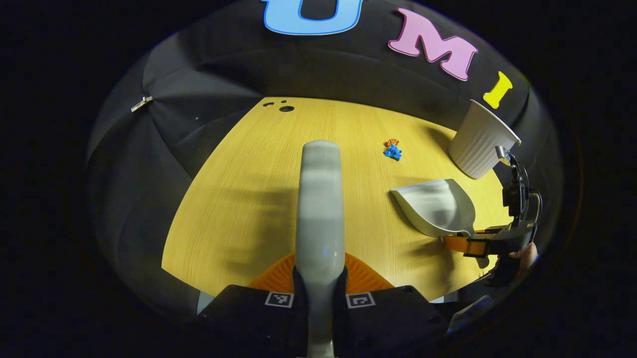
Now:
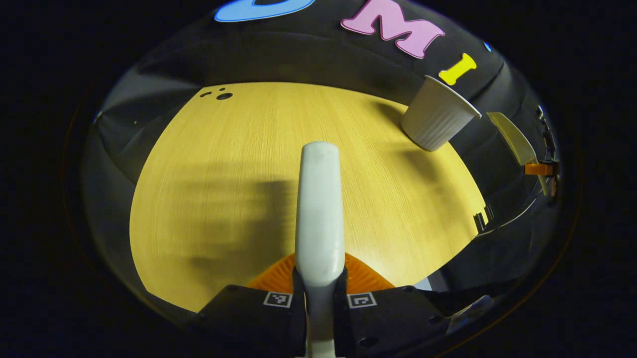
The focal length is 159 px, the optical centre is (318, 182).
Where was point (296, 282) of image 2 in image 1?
on the gripper
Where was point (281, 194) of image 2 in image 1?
hidden
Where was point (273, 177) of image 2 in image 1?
hidden
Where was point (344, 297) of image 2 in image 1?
on the gripper
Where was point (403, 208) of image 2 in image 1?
hidden
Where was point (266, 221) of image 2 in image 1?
hidden
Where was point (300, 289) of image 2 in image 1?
on the gripper
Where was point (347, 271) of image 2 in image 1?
on the gripper
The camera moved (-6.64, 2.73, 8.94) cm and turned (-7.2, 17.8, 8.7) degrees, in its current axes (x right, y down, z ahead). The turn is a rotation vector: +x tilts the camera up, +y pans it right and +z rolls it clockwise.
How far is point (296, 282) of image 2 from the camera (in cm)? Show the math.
Match in image 1: it moves with the camera, so can't triangulate
Depth ≈ 8.3 cm
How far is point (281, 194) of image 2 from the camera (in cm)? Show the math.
Match in image 1: hidden, so can't triangulate
Depth ≈ 25.6 cm
